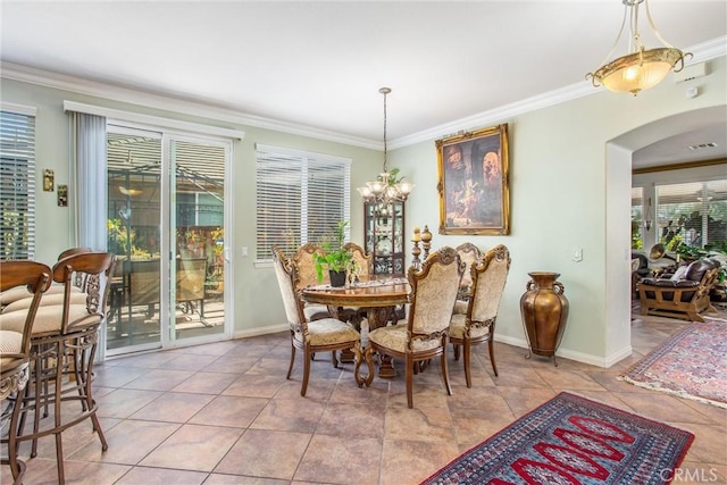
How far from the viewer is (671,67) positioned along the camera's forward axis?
1911mm

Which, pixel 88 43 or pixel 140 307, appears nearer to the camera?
pixel 88 43

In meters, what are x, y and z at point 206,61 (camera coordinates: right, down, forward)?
(-1.39, -1.59, 3.03)

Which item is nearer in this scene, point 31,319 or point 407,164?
point 31,319

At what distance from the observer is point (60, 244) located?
10.8 ft

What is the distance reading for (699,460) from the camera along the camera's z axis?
1960 mm

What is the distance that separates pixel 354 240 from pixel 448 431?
3.53m

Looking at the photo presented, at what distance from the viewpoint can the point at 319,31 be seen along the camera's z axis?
8.38 ft

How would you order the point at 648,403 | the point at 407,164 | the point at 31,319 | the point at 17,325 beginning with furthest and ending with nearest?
the point at 407,164 → the point at 648,403 → the point at 17,325 → the point at 31,319

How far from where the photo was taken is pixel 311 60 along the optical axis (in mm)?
2982

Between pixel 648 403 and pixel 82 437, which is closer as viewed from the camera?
pixel 82 437

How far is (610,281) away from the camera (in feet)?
11.2

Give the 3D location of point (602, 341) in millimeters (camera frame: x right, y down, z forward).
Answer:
(2371, 980, 3406)

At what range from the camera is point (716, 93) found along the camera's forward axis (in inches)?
107

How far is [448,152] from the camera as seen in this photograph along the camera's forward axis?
4.71 meters

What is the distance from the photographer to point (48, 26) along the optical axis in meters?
2.52

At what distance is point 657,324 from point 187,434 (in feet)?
20.6

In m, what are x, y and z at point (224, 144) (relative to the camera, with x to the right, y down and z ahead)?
(-1.75, -1.23, 4.31)

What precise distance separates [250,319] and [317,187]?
2082 millimetres

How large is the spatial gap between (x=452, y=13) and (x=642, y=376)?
11.5 ft

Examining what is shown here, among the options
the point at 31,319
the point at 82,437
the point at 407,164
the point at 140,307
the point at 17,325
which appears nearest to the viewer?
the point at 31,319

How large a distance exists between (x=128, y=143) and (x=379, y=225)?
3.40 m

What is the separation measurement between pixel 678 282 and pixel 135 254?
780 cm
